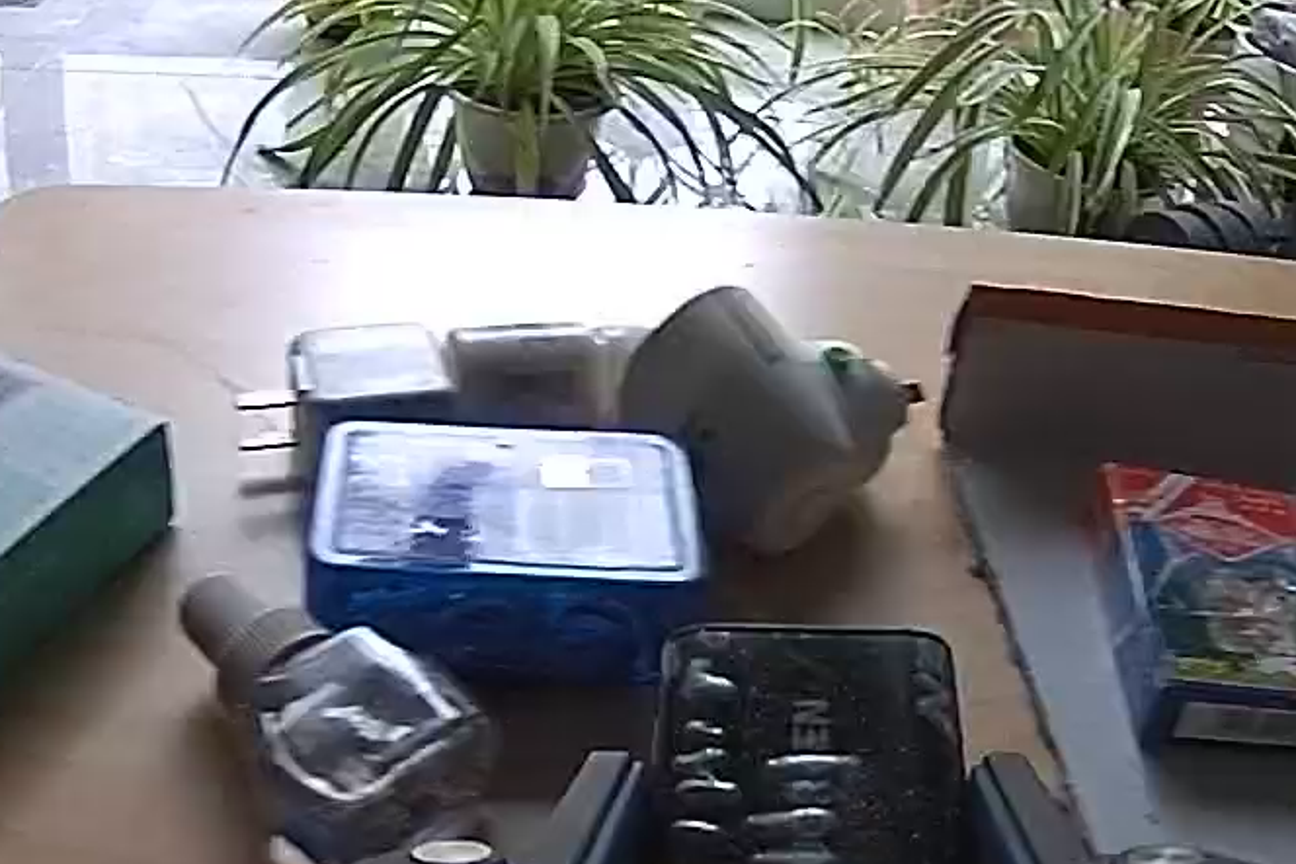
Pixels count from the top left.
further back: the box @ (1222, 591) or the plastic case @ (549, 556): the box
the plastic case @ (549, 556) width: 9 centimetres
